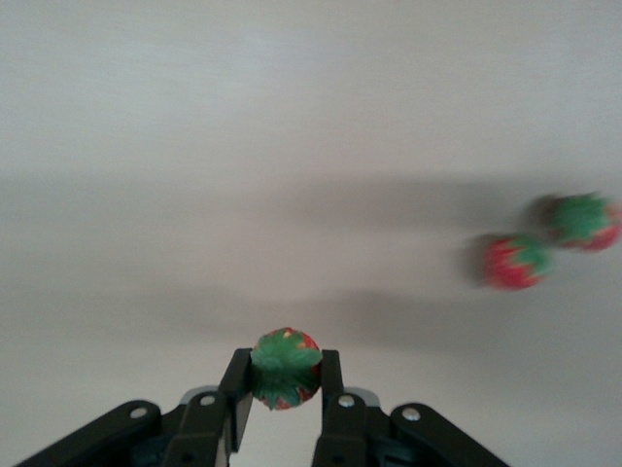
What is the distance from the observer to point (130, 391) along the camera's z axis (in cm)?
27.1

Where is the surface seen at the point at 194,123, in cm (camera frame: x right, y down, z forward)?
(-6.9, -6.5, 21.9)

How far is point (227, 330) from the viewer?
0.829 ft

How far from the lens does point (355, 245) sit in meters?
0.232

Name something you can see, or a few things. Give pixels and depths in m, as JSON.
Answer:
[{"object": "tiny red strawberry", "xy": [285, 368], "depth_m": 0.137}]

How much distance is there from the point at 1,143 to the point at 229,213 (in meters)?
0.146

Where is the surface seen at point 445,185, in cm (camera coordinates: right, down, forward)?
(7.7, -2.9, 21.9)

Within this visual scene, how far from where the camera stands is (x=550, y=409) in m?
0.251

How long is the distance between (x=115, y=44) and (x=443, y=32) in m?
0.181

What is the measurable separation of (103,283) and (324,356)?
6.96 inches

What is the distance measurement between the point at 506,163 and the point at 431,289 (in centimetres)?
8.6

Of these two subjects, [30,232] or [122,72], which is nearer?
[122,72]

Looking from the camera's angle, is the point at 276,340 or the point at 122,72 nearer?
the point at 276,340

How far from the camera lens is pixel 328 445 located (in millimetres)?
90

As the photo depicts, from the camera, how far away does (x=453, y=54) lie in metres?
0.201

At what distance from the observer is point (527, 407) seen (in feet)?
0.827

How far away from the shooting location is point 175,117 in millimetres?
219

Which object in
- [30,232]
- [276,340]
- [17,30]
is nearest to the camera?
[276,340]
